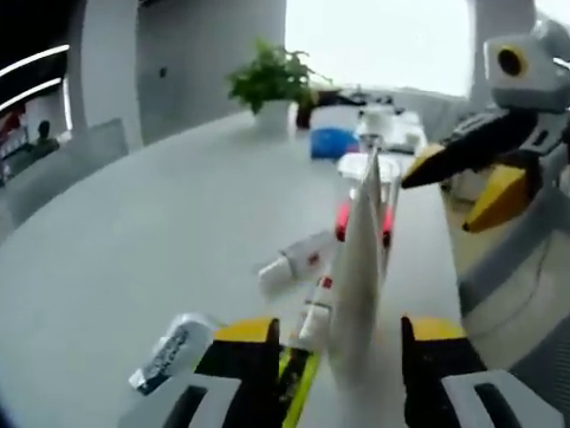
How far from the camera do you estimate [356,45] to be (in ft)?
5.729

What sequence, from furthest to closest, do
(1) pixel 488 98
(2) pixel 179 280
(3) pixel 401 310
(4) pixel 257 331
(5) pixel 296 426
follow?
1. (1) pixel 488 98
2. (2) pixel 179 280
3. (3) pixel 401 310
4. (5) pixel 296 426
5. (4) pixel 257 331

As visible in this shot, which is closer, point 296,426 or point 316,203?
point 296,426

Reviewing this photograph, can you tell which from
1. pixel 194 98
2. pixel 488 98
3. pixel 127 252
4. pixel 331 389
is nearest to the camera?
pixel 331 389

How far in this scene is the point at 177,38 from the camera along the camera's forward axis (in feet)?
7.045

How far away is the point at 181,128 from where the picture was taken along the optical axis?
2.706 meters

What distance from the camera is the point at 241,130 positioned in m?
1.044

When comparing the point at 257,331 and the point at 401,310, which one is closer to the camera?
the point at 257,331

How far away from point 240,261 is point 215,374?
0.261 metres

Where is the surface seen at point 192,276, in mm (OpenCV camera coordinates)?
(-125, 80, 308)

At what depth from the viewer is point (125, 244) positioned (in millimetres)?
378

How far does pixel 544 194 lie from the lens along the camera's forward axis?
149mm

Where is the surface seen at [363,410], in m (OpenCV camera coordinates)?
(0.054, 0.161, 0.150)

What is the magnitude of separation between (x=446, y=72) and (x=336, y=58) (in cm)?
97.4

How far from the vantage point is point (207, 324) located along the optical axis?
0.241m

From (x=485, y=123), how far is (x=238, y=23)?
2.616m

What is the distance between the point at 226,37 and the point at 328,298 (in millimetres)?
2667

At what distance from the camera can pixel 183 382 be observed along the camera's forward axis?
0.061 metres

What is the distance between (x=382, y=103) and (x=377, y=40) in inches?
38.52

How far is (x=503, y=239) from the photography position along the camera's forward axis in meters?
0.199

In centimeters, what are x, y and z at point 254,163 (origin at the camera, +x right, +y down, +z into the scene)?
(-8.1, -13.0, 64.9)

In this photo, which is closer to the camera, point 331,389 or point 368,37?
point 331,389

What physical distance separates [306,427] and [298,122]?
3.403ft
